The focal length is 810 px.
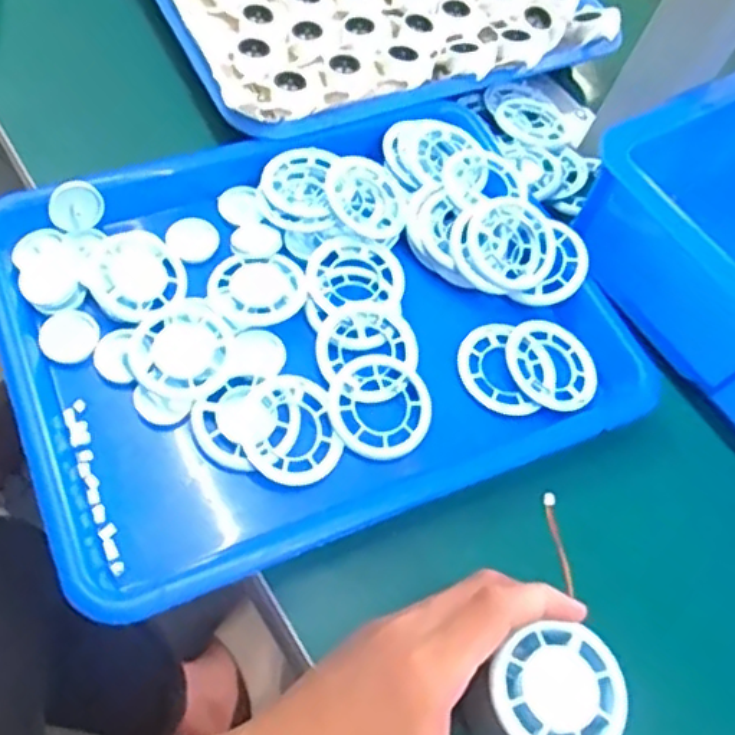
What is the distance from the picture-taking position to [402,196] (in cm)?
51.1

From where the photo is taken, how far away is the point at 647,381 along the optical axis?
47.1 centimetres

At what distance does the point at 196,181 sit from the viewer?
19.63 inches

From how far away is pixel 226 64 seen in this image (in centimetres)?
53.8

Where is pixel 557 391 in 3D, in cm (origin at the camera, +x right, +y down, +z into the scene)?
(11.0, 1.3, 48.2)

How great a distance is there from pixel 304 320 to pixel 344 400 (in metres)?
0.05

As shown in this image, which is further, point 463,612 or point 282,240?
point 282,240

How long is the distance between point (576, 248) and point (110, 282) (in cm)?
28.0

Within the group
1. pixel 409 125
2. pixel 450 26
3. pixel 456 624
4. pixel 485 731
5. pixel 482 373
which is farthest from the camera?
pixel 450 26

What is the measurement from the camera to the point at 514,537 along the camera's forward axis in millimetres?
477

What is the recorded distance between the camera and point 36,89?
60.2cm

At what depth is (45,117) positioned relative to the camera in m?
0.61

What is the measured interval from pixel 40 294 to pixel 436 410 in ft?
0.76

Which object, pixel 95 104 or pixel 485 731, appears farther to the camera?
pixel 95 104

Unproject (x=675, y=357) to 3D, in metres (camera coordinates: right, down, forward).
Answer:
(0.185, -0.007, 0.501)

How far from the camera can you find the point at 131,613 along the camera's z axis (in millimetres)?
368

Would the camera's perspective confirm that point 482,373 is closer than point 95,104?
Yes

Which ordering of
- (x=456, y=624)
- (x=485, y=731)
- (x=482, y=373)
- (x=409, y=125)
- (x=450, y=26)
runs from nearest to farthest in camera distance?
(x=456, y=624) → (x=485, y=731) → (x=482, y=373) → (x=409, y=125) → (x=450, y=26)

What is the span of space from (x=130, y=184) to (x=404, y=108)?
0.19m

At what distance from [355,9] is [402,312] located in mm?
251

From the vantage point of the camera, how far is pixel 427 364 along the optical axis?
1.556 ft

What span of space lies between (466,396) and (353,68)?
24.3 cm

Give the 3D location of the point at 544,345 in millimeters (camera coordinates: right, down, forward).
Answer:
(106, -14, 492)
